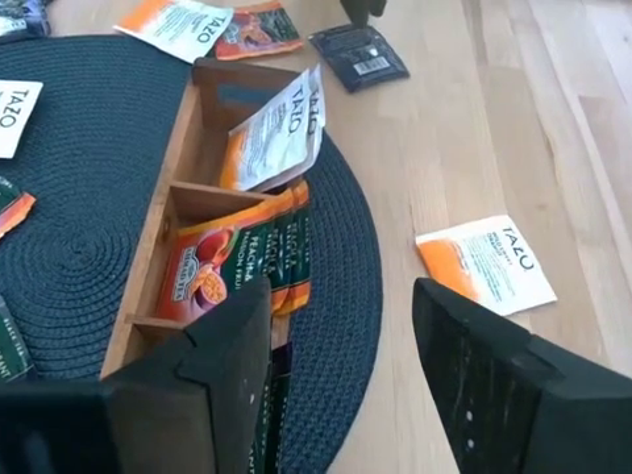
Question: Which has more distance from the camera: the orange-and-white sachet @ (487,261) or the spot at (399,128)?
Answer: spot at (399,128)

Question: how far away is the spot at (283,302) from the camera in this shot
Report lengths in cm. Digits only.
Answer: 19.9

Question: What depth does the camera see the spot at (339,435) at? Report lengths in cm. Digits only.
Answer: 22.9

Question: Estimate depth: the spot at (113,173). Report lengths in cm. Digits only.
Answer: 28.3

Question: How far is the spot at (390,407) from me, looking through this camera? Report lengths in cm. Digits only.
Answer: 24.2

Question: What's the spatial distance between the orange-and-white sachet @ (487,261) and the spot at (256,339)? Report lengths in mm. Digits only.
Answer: 242

